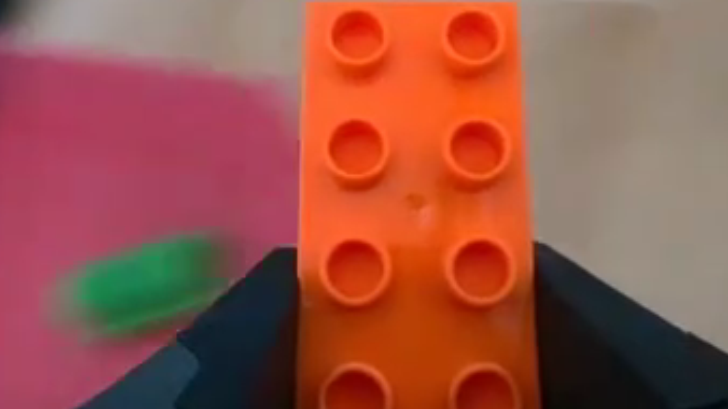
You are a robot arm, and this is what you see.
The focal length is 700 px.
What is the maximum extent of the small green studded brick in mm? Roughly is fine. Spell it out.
Seventy millimetres.

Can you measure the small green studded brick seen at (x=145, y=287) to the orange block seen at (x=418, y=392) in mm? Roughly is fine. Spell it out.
Two hundred twenty-six millimetres.

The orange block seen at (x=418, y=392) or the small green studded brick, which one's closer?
The orange block.

